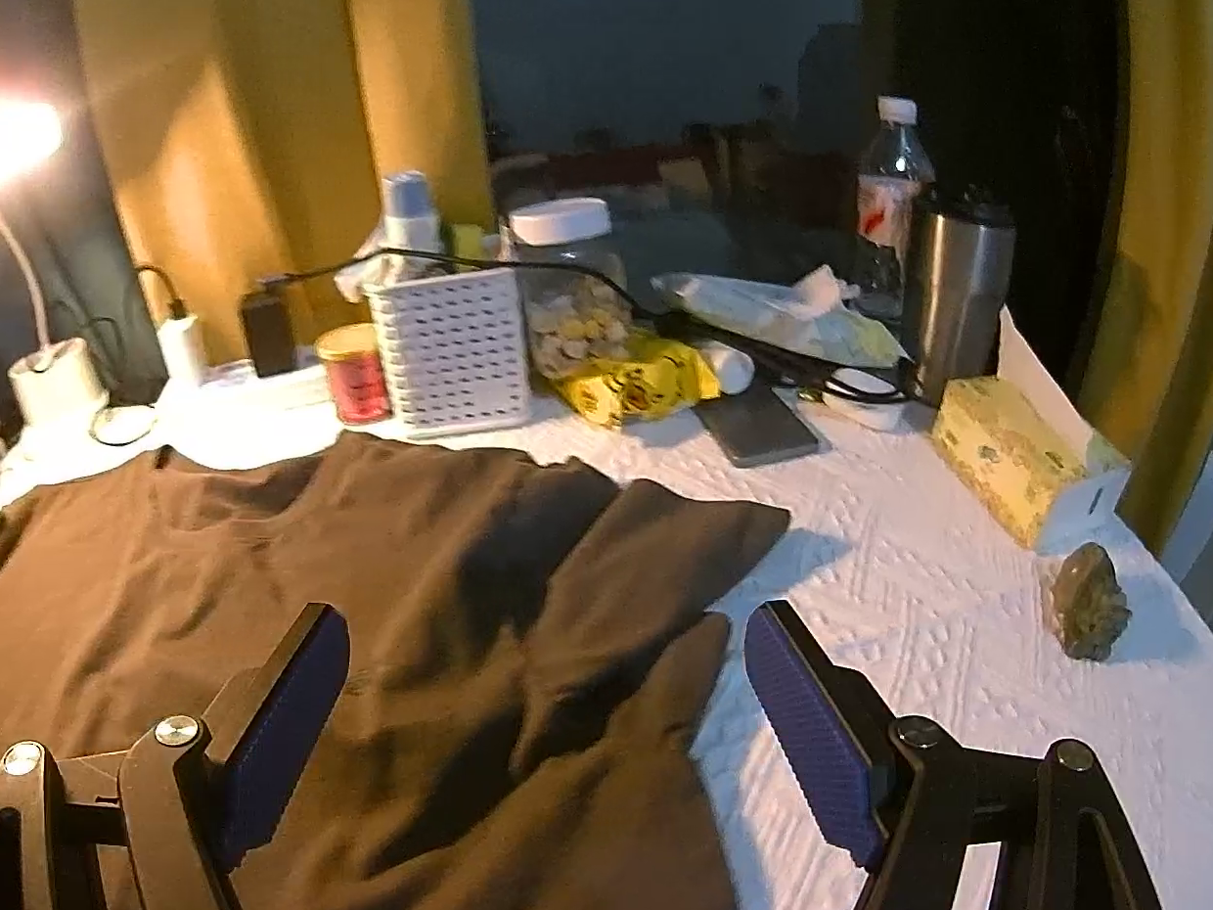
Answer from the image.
From the image, the width of the white perforated basket is estimated at 9.3 centimetres.
The vector from the white perforated basket near (x=453, y=344) to the phone near (x=757, y=429) has a length of 20.5 centimetres.
